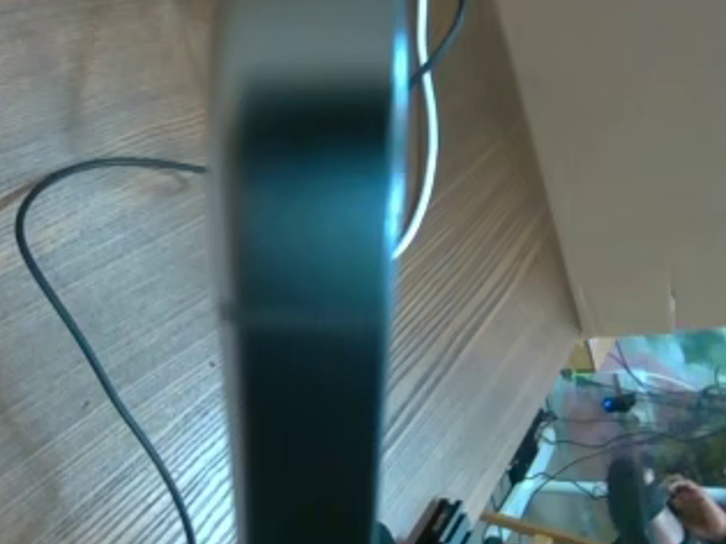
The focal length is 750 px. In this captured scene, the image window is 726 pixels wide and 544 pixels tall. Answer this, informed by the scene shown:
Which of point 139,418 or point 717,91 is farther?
point 717,91

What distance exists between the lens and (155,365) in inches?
16.19

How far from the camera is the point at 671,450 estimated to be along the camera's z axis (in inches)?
87.72

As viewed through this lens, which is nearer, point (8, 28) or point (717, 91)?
point (8, 28)

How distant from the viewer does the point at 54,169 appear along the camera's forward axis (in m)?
0.37

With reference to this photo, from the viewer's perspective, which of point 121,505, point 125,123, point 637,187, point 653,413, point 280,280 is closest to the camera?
point 280,280

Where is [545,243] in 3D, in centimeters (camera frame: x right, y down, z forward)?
(20.7, -3.3, 87.5)

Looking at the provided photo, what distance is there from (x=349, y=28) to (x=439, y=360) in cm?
62.6

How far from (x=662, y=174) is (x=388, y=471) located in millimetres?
461

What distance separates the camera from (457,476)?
668 millimetres

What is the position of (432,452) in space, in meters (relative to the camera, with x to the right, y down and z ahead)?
(0.058, 0.155, 0.639)

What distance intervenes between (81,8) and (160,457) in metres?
0.25

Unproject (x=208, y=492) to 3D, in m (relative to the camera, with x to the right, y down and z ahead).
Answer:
(-0.092, 0.130, 0.434)

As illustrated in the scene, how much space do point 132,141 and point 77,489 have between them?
0.19 meters

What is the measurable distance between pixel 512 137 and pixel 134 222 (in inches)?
20.53

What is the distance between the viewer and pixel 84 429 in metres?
0.37

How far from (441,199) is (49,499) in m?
0.44

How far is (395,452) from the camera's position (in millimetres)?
594

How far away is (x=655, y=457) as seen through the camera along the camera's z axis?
2.24 m

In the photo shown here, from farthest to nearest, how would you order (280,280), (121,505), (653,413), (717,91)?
(653,413) → (717,91) → (121,505) → (280,280)

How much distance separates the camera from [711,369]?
2.26m

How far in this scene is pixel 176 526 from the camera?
0.41 metres

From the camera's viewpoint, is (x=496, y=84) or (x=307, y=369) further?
(x=496, y=84)
